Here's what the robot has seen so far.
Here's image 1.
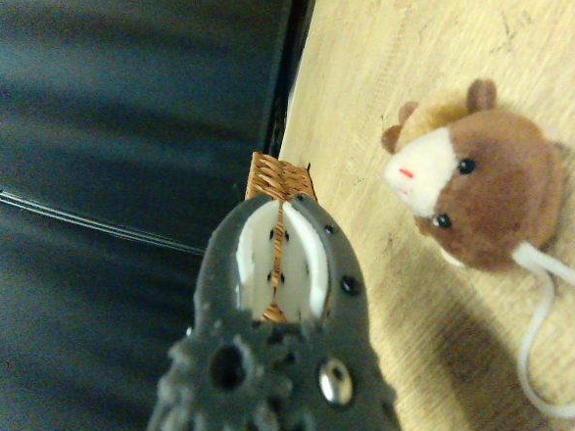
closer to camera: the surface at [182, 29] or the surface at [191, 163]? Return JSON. {"estimate": "surface at [182, 29]"}
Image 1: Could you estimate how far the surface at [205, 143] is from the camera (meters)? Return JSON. {"estimate_m": 0.583}
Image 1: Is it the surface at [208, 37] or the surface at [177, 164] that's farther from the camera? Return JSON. {"estimate": "surface at [177, 164]"}
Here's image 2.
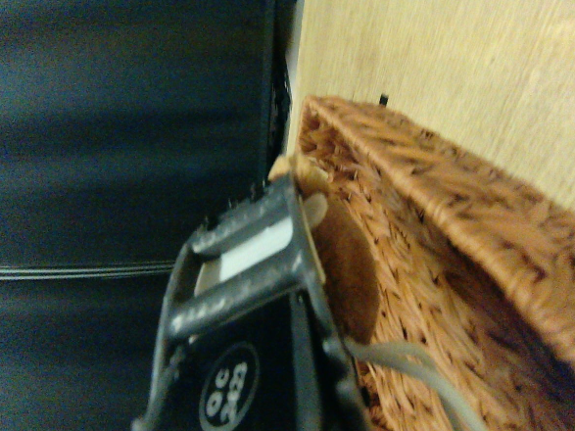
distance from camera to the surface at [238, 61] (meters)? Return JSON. {"estimate_m": 0.447}
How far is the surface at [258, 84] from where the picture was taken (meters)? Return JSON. {"estimate_m": 0.466}
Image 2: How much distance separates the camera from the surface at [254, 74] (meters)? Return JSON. {"estimate_m": 0.459}
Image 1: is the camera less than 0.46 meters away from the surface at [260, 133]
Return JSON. {"estimate": false}
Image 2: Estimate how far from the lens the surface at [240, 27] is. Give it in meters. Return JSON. {"estimate_m": 0.426}
